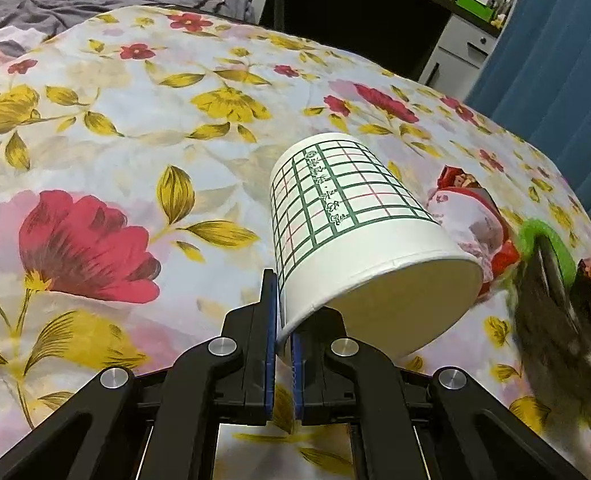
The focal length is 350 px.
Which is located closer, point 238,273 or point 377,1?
point 238,273

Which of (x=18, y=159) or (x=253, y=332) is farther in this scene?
(x=18, y=159)

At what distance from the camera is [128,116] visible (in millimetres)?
212

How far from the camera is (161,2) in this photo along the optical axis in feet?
2.49

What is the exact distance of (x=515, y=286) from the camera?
23.0 cm

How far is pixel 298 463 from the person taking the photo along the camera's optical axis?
0.12 meters

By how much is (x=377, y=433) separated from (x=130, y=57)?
0.34 m

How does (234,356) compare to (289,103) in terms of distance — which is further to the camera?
(289,103)

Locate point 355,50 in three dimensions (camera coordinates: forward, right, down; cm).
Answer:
(129.8, 26.5, -79.7)

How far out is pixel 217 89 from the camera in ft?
0.89

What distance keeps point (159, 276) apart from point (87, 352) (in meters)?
0.05

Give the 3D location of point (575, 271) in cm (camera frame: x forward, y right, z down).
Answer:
(24.0, 25.6, 3.9)

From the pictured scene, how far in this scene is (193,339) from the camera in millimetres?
136

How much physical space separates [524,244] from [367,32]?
133.0 centimetres

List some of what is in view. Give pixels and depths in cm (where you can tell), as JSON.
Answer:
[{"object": "bag", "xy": [566, 328]}, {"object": "white paper cup", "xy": [356, 243], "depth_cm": 8.2}, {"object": "floral tablecloth", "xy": [71, 151], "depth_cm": 17.4}]

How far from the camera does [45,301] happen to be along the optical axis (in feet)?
0.38

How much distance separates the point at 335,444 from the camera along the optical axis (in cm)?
12.5

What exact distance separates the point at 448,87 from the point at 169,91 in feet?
4.09
